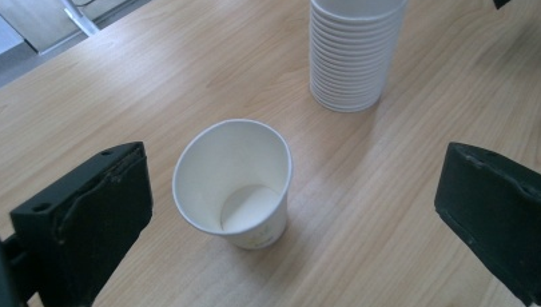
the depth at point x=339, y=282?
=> 203 millimetres
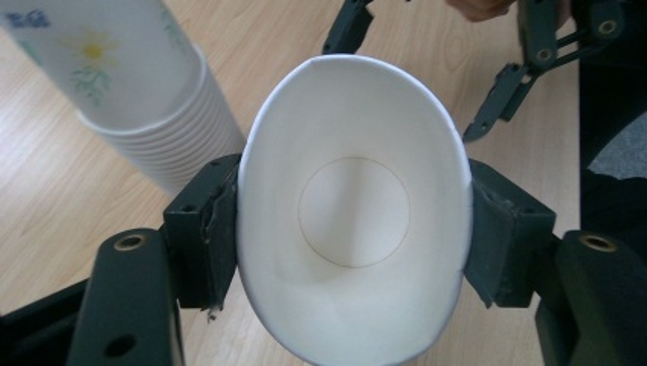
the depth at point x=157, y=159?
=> 186 millimetres
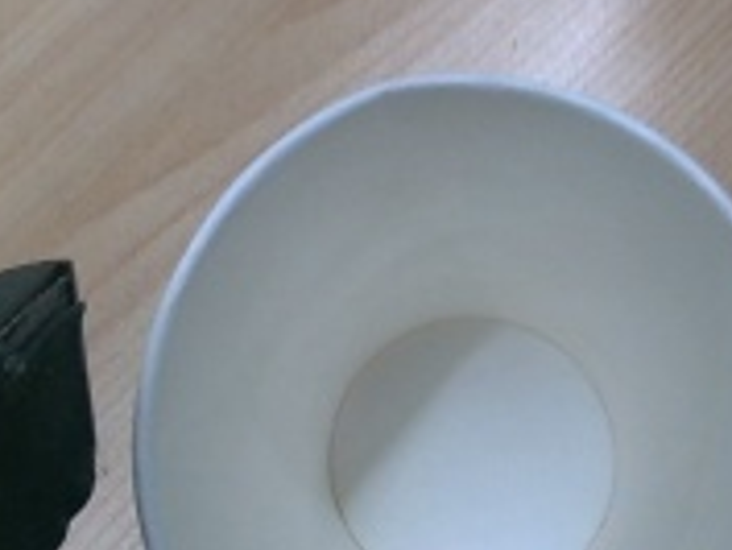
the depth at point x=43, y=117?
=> 203 millimetres
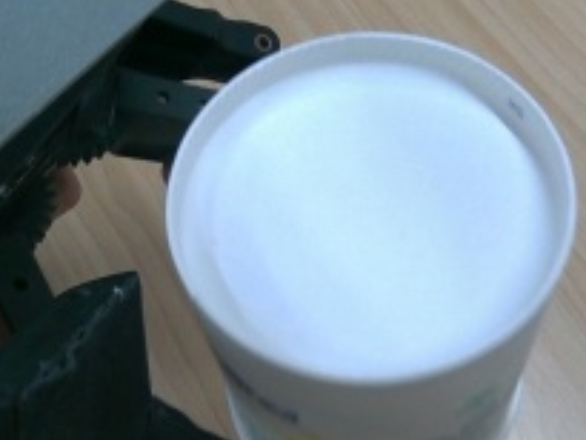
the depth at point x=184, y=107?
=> 154 millimetres
